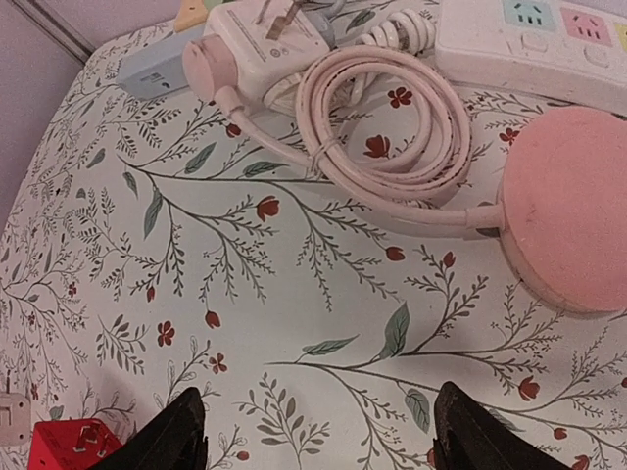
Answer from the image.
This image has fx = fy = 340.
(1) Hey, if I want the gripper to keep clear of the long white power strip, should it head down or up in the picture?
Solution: Down
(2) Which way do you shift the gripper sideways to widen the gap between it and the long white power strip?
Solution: Left
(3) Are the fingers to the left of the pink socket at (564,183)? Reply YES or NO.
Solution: YES
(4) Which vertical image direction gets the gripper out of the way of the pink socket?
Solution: Down
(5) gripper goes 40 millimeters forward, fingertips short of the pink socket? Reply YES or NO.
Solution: YES
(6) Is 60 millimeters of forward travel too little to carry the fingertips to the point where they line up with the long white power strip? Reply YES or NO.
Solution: YES
